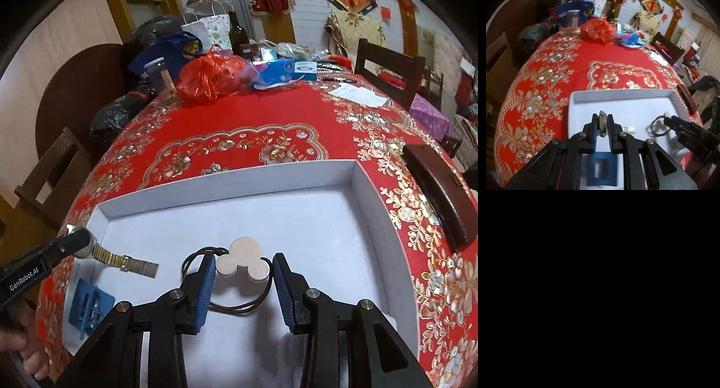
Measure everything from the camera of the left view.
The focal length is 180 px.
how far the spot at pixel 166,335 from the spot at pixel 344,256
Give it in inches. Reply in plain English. As the crow flies, the spot at pixel 166,335 to the spot at pixel 344,256 is 5.6 inches.
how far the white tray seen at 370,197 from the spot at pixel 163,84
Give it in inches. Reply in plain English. As the crow flies, the white tray seen at 370,197 to the spot at pixel 163,84 is 26.9 inches.
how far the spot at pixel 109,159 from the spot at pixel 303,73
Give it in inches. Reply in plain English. As the crow flies, the spot at pixel 109,159 to the spot at pixel 303,73 is 23.2 inches.
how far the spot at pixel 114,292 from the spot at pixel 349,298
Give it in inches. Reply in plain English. As the crow flies, the spot at pixel 114,292 to the spot at pixel 349,298 is 9.1 inches.
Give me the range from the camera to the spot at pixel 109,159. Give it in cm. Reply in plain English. Along the camera's viewing axis, the spot at pixel 109,159 is 38.1 centimetres out.
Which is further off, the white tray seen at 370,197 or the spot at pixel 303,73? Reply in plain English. Between the spot at pixel 303,73 and the white tray seen at 370,197, the one that lies farther from the camera is the spot at pixel 303,73.
